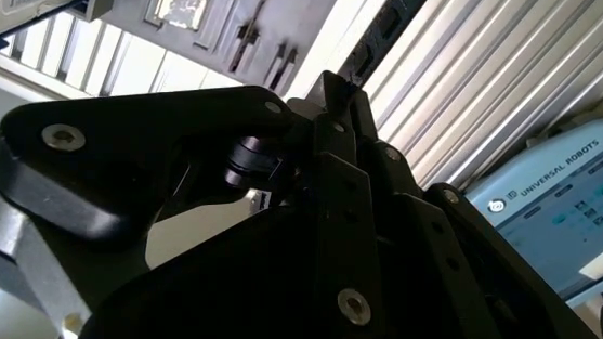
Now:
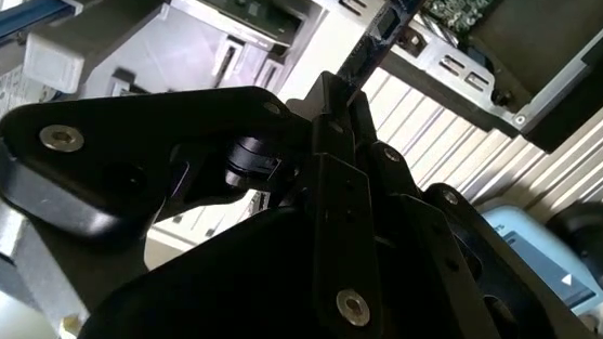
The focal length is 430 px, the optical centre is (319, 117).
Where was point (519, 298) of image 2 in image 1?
on the gripper
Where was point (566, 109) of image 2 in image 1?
out of view
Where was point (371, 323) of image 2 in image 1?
on the gripper
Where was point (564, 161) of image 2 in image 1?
out of view
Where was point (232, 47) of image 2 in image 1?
out of view
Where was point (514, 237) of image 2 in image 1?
out of view
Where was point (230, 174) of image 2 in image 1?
on the gripper
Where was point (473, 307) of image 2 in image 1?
on the gripper
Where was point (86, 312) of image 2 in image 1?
on the gripper
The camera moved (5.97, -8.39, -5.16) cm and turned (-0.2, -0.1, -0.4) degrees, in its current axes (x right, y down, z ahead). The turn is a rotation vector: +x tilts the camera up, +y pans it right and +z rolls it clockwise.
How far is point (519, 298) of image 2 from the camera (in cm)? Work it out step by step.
Match in image 1: it moves with the camera, so can't triangulate
Depth ~ 9.2 cm
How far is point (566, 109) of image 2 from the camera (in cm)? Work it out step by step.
Match in image 1: out of view, so can't triangulate
Depth ~ 20.4 cm
